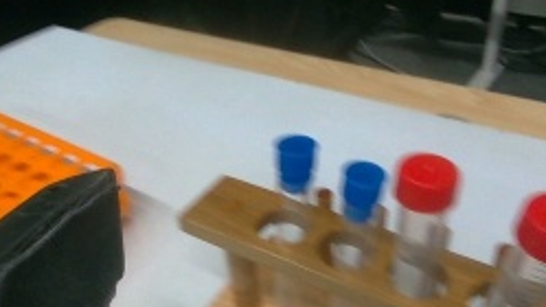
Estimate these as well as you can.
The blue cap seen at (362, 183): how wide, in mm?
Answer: About 12 mm, judging by the image.
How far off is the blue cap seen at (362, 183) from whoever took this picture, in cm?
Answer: I'd say 16.9 cm.
